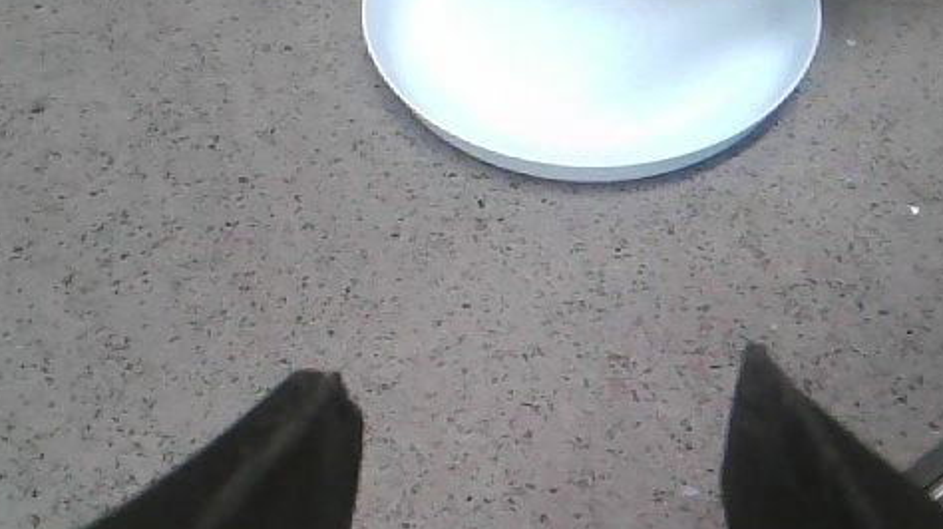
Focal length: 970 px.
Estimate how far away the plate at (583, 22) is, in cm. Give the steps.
Actual size ≈ 17.9 cm
Edges: (363, 22), (818, 22)
Size in pixels = 818 - 363 = 455 px
Distance from the camera = focal length × actual size / size in pixels = 970 × 17.9 / 455 = 38.2 cm
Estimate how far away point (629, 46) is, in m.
0.396
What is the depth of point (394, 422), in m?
0.301
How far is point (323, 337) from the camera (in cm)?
32.0
